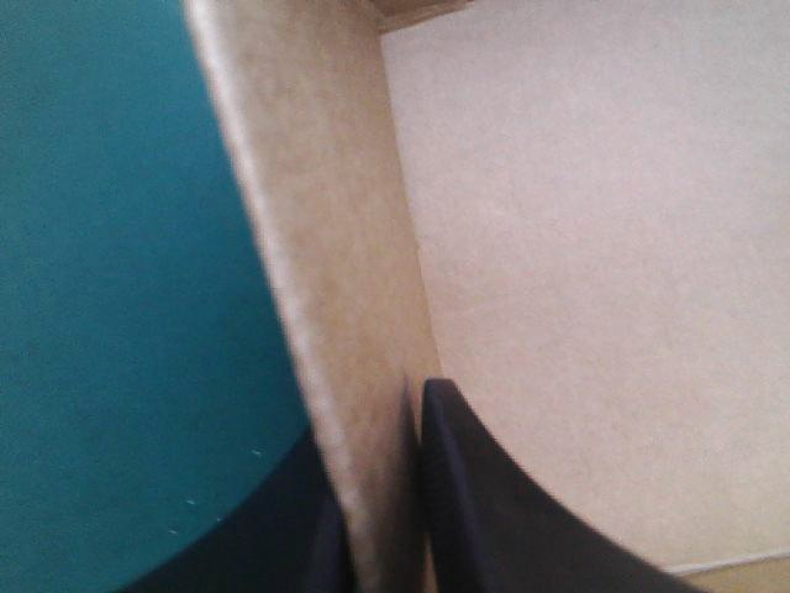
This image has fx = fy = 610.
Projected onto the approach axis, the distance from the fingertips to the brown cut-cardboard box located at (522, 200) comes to seven centimetres.
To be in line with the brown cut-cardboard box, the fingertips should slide four centimetres to the right.
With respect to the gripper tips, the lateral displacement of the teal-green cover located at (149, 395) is eight centimetres to the left.
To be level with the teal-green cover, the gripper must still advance seven centimetres.
